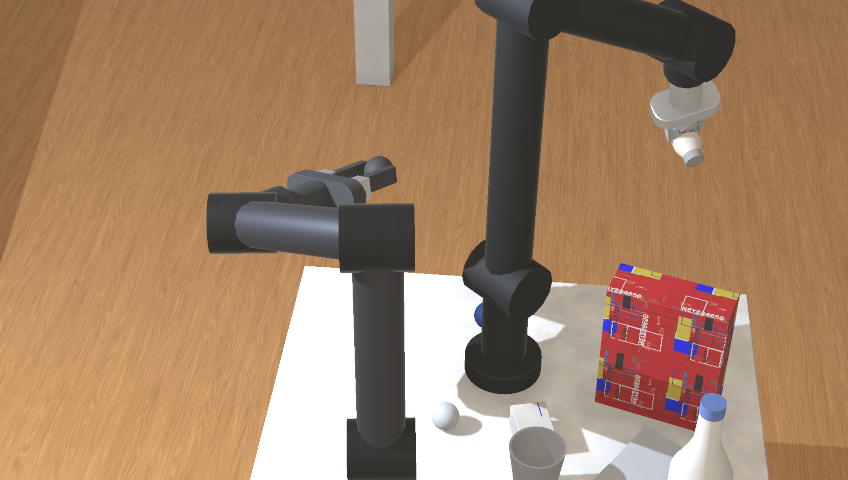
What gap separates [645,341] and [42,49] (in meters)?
2.688

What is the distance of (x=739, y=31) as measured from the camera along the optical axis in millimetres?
4253

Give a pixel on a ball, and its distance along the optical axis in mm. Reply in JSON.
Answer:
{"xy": [445, 416], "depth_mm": 2018}

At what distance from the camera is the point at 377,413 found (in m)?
1.751

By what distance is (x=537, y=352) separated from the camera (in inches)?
83.45

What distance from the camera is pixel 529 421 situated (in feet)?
6.572

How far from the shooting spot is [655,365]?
200.0 cm

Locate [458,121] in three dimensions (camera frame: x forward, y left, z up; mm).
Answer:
(3878, -93, 319)

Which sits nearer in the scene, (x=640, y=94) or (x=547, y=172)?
(x=547, y=172)

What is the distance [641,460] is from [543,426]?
141mm

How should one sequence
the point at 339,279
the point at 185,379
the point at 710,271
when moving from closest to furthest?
the point at 339,279
the point at 185,379
the point at 710,271

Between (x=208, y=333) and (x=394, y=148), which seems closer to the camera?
(x=208, y=333)

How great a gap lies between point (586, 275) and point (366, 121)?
2.748ft

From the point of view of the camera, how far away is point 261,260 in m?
3.415

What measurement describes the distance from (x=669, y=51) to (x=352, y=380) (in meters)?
0.664

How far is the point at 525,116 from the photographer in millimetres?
1827

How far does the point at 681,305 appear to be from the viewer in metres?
1.932

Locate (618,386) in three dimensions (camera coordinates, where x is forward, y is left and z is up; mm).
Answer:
(2051, -277, -209)
